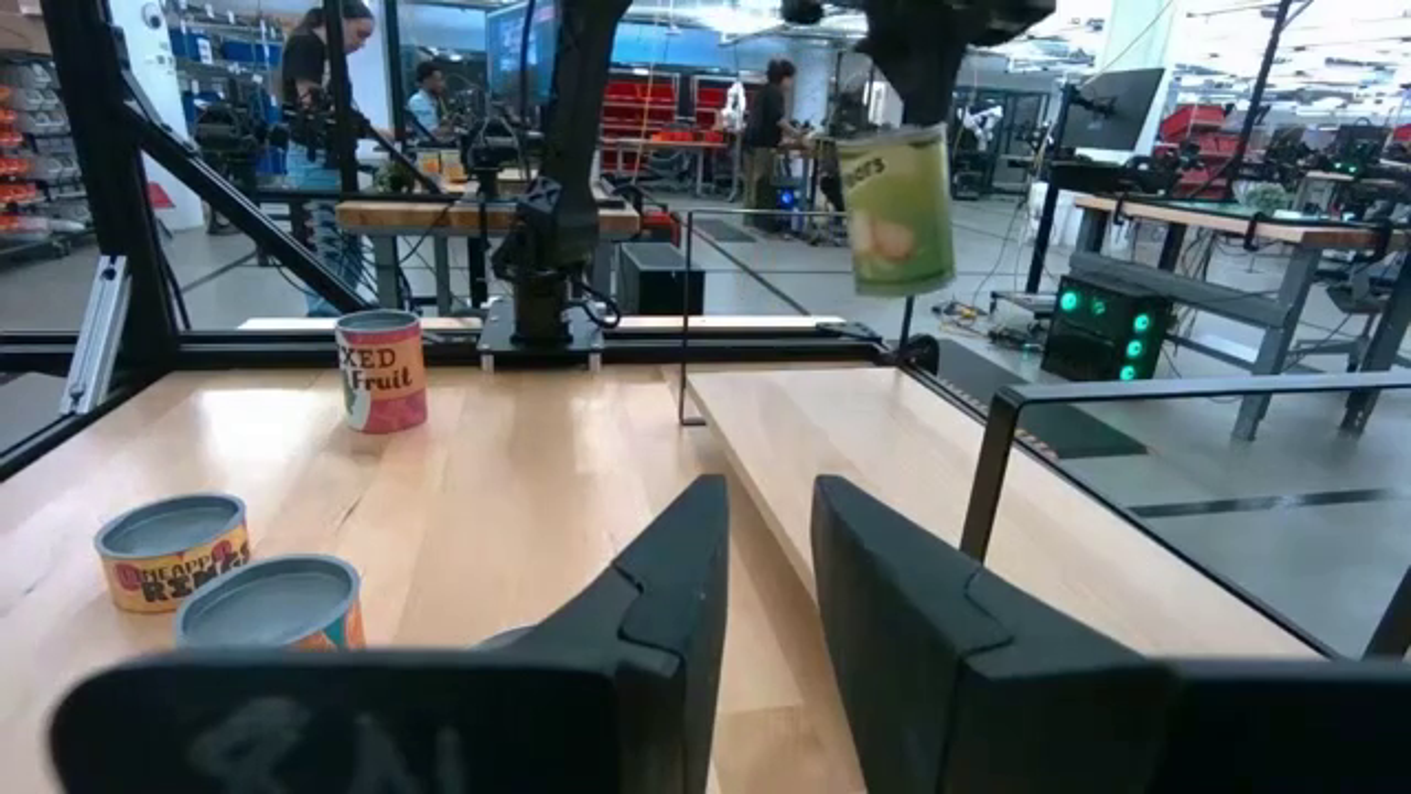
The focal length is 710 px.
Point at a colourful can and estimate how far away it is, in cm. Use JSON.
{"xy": [281, 605], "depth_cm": 28.7}
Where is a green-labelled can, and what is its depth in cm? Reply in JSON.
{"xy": [894, 168], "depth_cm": 45.3}
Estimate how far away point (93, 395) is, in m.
0.578
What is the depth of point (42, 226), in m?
4.158
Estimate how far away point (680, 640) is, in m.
0.060
